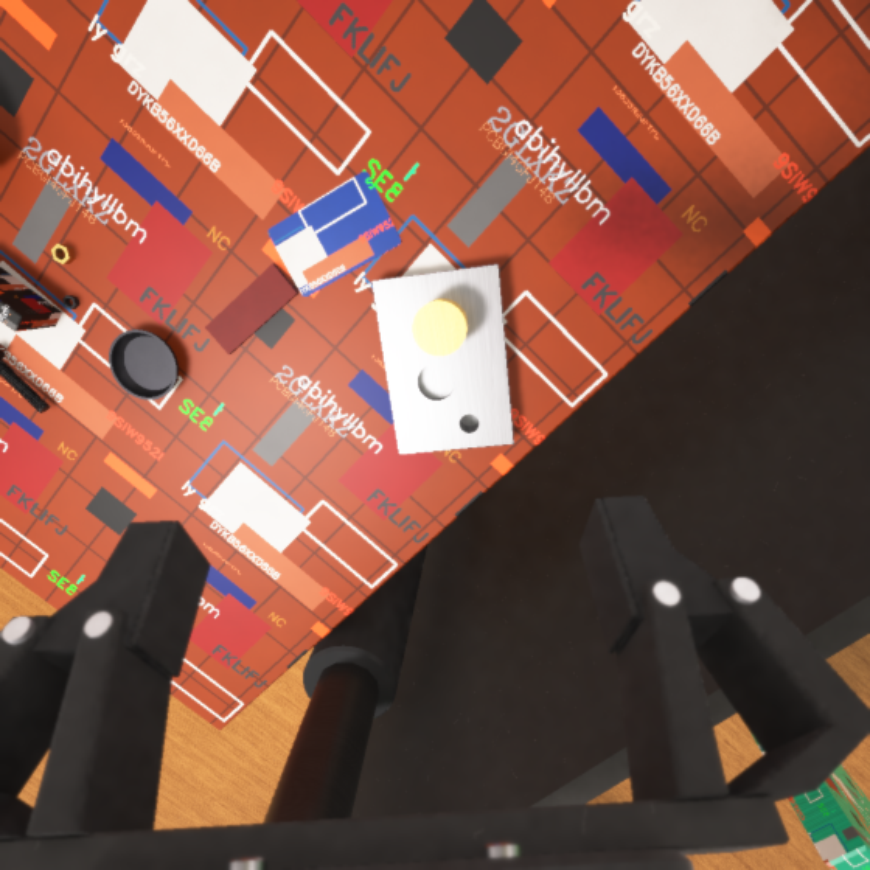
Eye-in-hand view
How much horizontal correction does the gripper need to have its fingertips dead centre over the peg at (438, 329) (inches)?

0.9in.

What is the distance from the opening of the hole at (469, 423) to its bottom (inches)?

0.7in.

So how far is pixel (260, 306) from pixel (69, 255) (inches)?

6.0in.

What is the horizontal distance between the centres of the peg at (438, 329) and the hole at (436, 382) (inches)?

1.7in.

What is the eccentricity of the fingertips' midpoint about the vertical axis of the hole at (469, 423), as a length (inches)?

2.1in.

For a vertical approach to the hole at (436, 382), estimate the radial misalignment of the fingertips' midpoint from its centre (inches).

1.0in.

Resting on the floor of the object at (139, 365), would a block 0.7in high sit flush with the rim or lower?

No.

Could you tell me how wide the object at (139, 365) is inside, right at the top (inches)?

2.1in.

